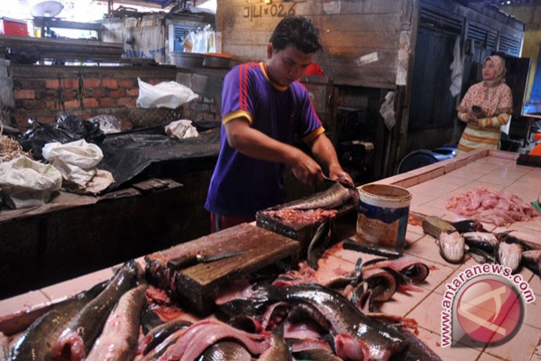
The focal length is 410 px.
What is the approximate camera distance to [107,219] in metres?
4.14

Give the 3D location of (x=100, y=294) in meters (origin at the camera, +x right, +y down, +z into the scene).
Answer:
(-0.74, 0.50, 1.79)

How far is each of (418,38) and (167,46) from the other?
905 cm

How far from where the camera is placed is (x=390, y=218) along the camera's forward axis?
251 centimetres

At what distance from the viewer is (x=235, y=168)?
327cm

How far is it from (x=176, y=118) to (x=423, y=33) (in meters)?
5.10

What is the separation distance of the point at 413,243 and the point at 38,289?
2.22 m

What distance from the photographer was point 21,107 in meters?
6.01

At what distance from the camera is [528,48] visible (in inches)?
594

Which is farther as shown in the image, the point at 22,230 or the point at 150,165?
the point at 150,165

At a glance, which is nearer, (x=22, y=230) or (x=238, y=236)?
(x=238, y=236)

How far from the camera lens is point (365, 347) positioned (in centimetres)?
158

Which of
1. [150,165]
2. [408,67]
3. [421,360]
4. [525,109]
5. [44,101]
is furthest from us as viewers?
[525,109]

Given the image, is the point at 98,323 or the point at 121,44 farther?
the point at 121,44

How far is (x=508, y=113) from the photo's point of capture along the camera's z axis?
6781 mm

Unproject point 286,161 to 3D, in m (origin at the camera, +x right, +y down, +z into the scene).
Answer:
(0.12, -0.13, 2.93)

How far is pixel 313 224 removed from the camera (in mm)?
2406

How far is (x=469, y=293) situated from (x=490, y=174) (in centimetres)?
345

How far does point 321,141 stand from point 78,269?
2.67 m

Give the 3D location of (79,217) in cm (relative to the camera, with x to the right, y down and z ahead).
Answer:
(-182, 35, 390)

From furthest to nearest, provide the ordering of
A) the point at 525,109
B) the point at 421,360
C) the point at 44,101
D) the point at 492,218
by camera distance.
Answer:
1. the point at 525,109
2. the point at 44,101
3. the point at 492,218
4. the point at 421,360

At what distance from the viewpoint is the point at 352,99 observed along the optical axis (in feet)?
27.3

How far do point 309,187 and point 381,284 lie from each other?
4.07 meters
